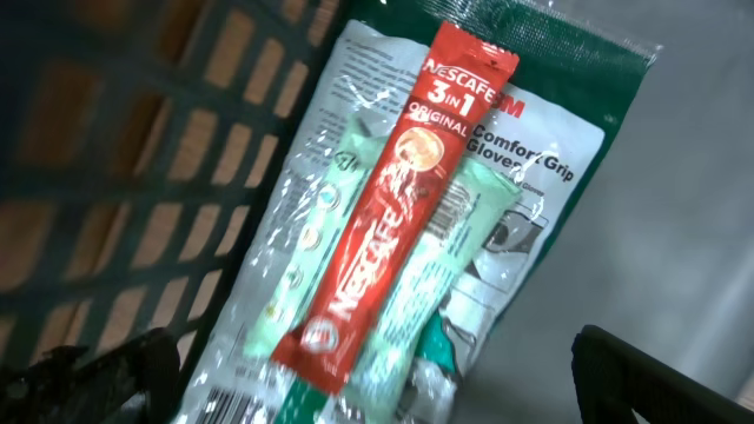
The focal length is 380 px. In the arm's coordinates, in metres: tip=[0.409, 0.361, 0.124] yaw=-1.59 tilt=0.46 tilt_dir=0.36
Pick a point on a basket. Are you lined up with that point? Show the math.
Basket: pixel (158, 88)
Where the gripper would land: (402, 291)
Offset right in the picture ≈ -0.066 m
Offset up in the picture ≈ 0.069 m
Picture right, in the arm's axes = (cos(yaw), sin(yaw)) = (cos(-1.59), sin(-1.59)) = (-0.019, -1.000)
Picture up, in the arm's axes = (-sin(yaw), cos(yaw)) = (1.000, -0.019)
Move = offset right × picture right + offset up × picture up = -0.066 × (-0.019, -1.000) + 0.069 × (1.000, -0.019) = (0.070, 0.065) m
New position = tip + move = (0.409, 0.361) + (0.070, 0.065) = (0.479, 0.426) m
Length of the move = √(0.070² + 0.065²) = 0.096 m
Lined up (within 0.02 m)? 0.096 ≥ 0.02, so no
